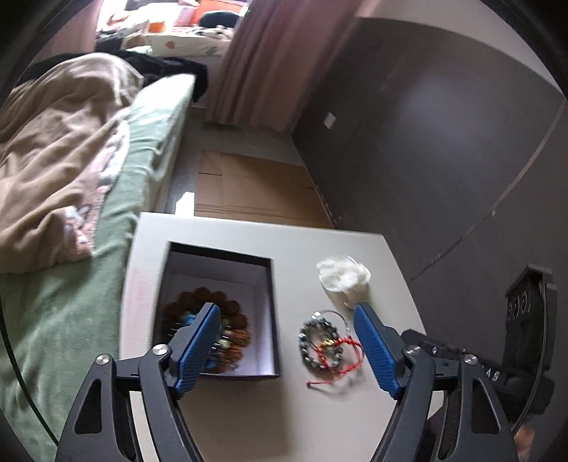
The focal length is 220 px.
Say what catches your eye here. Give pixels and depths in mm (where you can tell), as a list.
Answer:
- dark wall (444, 142): 551 mm
- grey bead bracelet (312, 339)
- white table (320, 245): 343 mm
- red cord bracelet (343, 355)
- black jewelry box (269, 306): 193 mm
- white fluffy hair tie (344, 279)

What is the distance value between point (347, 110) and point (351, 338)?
3.877ft

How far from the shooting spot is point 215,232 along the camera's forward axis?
0.923 feet

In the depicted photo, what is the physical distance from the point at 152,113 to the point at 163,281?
53.1cm

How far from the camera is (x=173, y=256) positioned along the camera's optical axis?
7.60 inches

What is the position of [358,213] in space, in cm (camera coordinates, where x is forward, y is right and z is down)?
(96.5, 33.3, -15.6)

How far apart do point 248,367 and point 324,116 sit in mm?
1428

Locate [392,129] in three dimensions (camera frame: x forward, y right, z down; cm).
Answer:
(75.6, 45.7, -50.3)

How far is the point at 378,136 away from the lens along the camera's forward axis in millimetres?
835

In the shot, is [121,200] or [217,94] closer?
[121,200]

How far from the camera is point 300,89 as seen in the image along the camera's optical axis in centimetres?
121.1

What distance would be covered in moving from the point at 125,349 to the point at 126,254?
0.13m

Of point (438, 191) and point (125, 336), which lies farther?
point (438, 191)

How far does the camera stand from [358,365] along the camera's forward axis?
0.788 ft

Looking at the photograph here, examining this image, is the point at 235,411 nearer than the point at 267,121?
Yes

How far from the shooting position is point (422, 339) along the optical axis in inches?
5.82

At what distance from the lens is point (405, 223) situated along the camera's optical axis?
0.73m

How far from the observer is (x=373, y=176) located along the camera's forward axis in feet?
2.88
